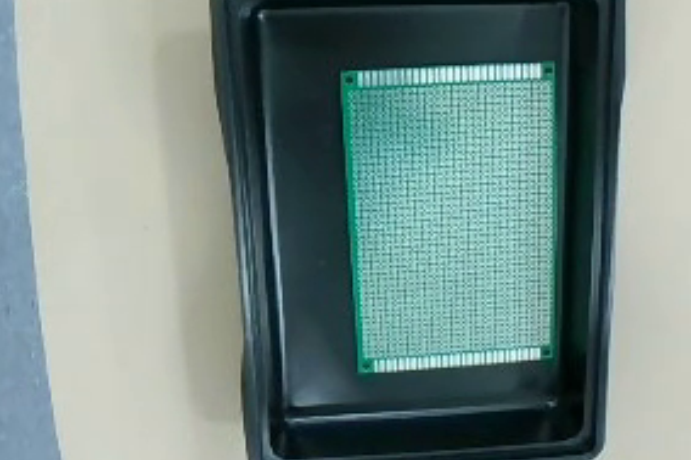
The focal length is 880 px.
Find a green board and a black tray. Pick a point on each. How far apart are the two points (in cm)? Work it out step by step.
Green board: at (451, 144), depth ≈ 32.1 cm
Black tray: at (295, 27), depth ≈ 30.5 cm
Gap in the image plane ≈ 6.9 cm
Depth gap = 32.1 - 30.5 = 1.6 cm
Straight-line distance = √(gap in the image plane² + depth gap²) = √(6.9² + 1.6²) = 7.1 cm
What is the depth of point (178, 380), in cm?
34.4
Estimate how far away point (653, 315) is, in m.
0.350
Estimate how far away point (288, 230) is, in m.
0.327
